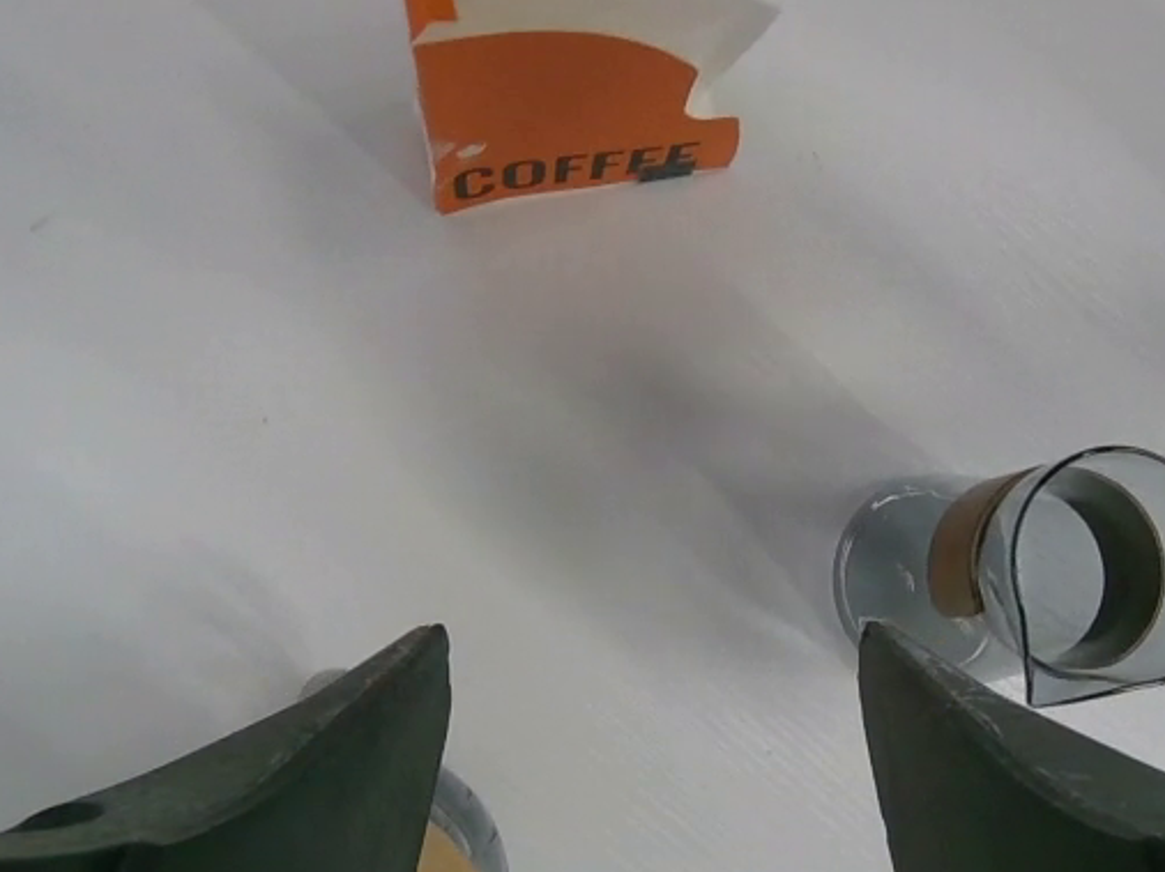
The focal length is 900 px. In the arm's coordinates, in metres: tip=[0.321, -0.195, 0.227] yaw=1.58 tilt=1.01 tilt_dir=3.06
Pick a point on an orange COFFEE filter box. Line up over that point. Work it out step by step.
Orange COFFEE filter box: at (560, 81)
Spot straight below the gripper: (585, 646)
Error right in the picture ~ -0.013 m
Error up in the picture ~ 0.177 m
Picture right, in the arm's axes = (cos(yaw), sin(yaw)) = (cos(1.58), sin(1.58)) = (-0.009, 1.000)
Picture up, in the arm's axes = (-sin(yaw), cos(yaw)) = (-1.000, -0.009)
Move = error right * picture right + error up * picture up = -0.013 * (-0.009, 1.000) + 0.177 * (-1.000, -0.009) = (-0.177, -0.015) m
New position = tip + move = (0.321, -0.195) + (-0.177, -0.015) = (0.144, -0.210) m
Length of the move = sqrt((-0.177)**2 + (-0.015)**2) = 0.178 m
Lined up before the move (within 0.02 m)? 0.178 >= 0.02, so no
